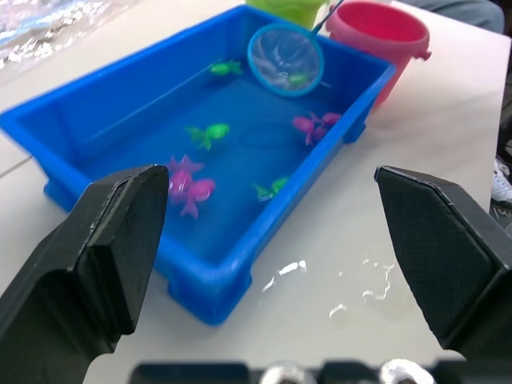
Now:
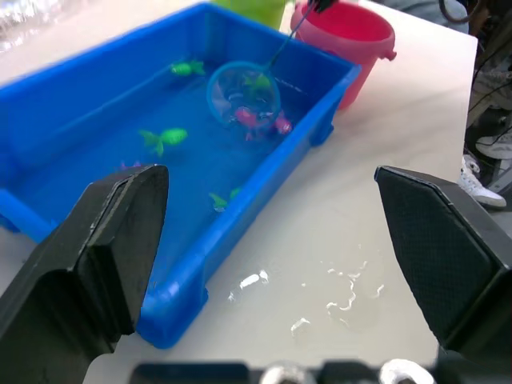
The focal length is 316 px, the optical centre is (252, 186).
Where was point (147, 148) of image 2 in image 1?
[194, 143]
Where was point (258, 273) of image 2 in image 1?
[297, 261]
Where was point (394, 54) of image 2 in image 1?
[429, 53]
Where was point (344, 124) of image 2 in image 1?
[378, 123]
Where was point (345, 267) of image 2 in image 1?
[379, 258]
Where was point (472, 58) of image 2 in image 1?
[505, 59]
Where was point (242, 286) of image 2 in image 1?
[281, 273]
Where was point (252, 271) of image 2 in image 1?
[292, 259]
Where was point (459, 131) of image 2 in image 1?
[492, 131]
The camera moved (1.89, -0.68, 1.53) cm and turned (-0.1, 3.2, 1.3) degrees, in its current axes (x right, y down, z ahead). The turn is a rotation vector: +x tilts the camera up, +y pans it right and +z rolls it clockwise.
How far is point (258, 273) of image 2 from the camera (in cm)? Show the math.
Same point in image 1: (297, 261)
Lens distortion: small
Without the rotation = (297, 261) rotated by (0.1, -3.2, -1.3) degrees = (281, 259)
Disparity in x = 281 - 258 = 23 px
Pixels from centre = 281 - 252 = 29 px
Depth = (focal length * move right - pixels from centre * move ahead) / disparity = (316 * 1.89 - 29 * 1.53) / 23 = (597.24 - 44.37) / 23 = 552.87 / 23 = 24.0 cm
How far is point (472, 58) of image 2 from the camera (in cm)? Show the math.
Same point in image 1: (505, 59)
Lens distortion: too large to triangulate
Depth by eye: about 55.1 cm
